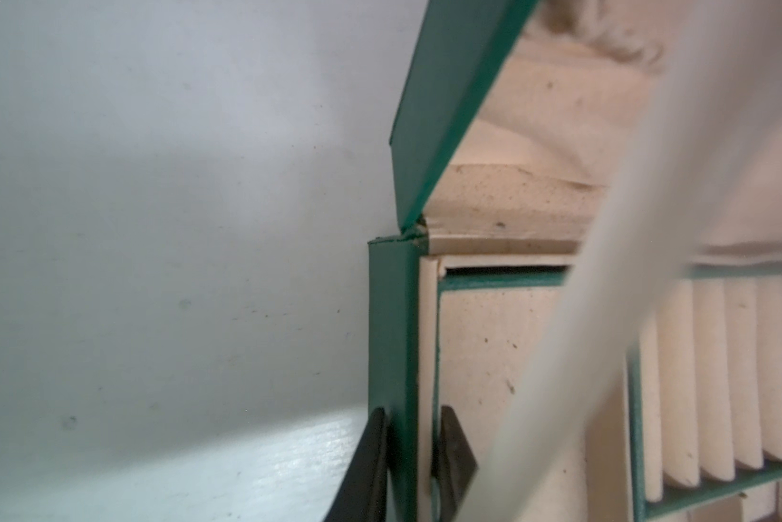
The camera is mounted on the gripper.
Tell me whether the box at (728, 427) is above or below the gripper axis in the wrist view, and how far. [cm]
Down: 3.4 centimetres
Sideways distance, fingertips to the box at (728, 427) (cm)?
Right: 12.7 centimetres
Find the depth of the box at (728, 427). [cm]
12.9 centimetres
